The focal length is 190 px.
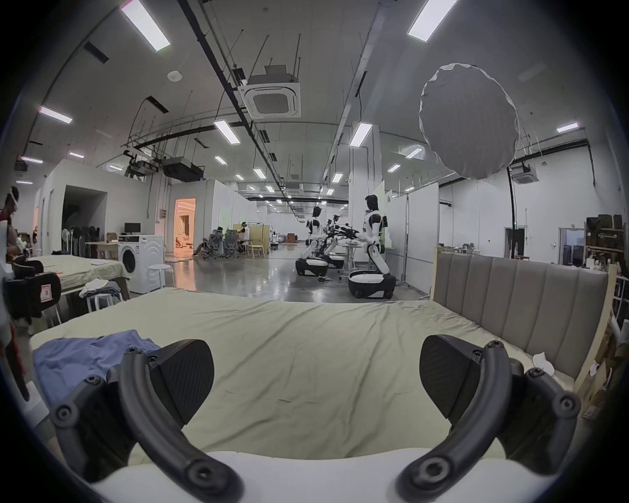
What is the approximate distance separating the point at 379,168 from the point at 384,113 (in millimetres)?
2065

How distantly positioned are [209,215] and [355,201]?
18.724 ft

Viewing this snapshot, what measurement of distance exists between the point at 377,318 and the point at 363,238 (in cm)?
178.2

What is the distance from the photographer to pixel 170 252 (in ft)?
21.429

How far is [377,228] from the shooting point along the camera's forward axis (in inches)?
100.57

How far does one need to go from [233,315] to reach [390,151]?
8.455 m

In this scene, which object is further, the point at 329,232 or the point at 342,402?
the point at 329,232

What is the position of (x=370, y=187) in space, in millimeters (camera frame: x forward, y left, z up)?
(6186, -2001, 2270)

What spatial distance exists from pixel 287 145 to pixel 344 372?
29.494ft

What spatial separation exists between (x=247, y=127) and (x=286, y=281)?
13.127ft

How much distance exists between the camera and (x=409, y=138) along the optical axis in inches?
251.04

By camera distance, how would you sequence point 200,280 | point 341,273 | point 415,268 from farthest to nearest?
point 341,273 > point 200,280 > point 415,268

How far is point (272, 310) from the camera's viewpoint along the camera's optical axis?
3.113 feet

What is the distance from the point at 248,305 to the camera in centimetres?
99.3

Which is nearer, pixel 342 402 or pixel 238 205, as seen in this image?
pixel 342 402

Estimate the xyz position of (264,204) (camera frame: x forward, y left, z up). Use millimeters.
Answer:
(8718, 2426, 2324)

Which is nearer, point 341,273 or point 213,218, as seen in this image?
point 341,273

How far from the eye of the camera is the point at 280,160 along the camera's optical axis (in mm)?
9002

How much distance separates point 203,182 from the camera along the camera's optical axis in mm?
6576

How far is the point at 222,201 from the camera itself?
24.222ft

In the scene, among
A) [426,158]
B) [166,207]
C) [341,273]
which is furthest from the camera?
[426,158]

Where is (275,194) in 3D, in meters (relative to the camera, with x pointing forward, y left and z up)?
(8.784, 1.931, 2.828)

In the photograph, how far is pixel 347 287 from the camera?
10.982 ft
